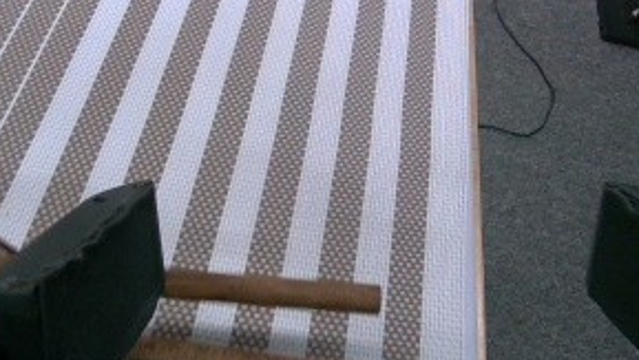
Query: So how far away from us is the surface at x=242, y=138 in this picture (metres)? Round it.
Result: 0.17 m
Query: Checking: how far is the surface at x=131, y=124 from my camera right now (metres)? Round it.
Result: 0.17 m
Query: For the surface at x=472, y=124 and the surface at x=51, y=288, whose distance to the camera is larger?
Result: The surface at x=472, y=124
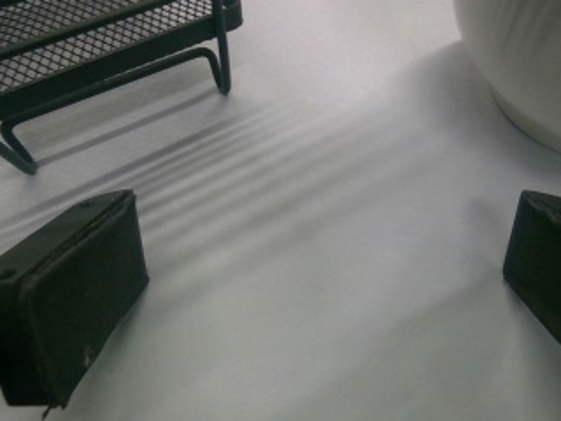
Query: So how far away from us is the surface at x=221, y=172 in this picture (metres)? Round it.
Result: 0.11 m
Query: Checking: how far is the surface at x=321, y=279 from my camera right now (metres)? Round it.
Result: 0.10 m
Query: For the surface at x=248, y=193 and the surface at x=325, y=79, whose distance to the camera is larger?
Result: The surface at x=325, y=79
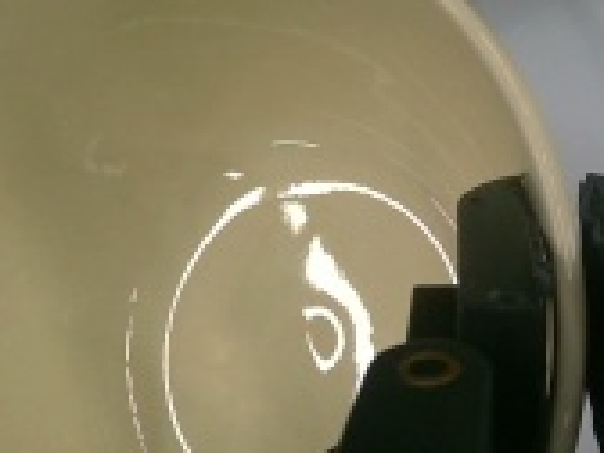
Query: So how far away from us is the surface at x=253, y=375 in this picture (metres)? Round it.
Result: 0.17 m
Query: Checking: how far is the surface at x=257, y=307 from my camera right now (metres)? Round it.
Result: 0.17 m
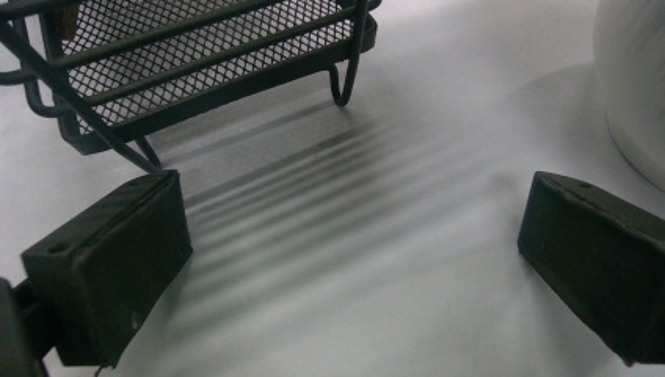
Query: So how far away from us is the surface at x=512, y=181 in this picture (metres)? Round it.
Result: 0.11 m
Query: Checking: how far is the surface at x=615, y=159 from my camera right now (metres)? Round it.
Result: 0.11 m
